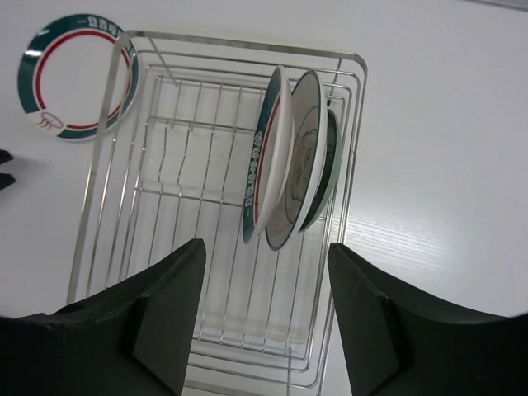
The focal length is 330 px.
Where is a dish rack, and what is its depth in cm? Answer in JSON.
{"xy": [166, 183], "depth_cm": 48.7}
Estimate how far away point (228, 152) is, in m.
0.48
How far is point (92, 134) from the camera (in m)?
0.49
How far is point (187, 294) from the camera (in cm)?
11.8
